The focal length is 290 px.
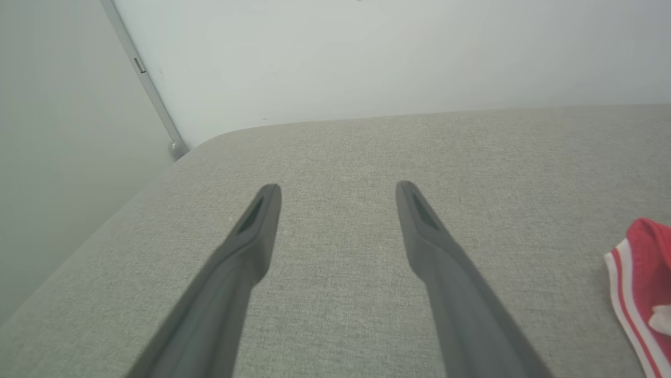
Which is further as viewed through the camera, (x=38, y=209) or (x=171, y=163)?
(x=171, y=163)

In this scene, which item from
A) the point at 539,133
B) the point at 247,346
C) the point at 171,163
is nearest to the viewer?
the point at 247,346

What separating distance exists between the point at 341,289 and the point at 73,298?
0.827 ft

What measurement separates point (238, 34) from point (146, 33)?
10.00 inches

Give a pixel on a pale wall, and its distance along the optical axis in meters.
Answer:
(389, 37), 0.561 meters

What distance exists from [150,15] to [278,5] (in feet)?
1.080

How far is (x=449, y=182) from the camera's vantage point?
28.5cm

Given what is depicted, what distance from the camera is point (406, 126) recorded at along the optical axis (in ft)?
1.391

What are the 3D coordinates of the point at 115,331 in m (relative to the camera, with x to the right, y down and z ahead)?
(-0.170, 0.110, 0.232)

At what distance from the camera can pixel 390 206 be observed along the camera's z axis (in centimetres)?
27.4

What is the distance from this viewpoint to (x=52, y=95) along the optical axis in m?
0.572

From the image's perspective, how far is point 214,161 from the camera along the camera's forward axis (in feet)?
1.431

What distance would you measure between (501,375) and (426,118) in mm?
428

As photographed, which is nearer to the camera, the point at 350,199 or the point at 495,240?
the point at 495,240

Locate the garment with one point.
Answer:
(668,299)

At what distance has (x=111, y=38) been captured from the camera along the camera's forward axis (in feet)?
2.189

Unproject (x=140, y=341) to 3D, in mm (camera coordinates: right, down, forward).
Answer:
(-142, 112, 220)

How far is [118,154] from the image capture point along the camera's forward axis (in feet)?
2.340

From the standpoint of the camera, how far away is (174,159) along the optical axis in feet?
2.831
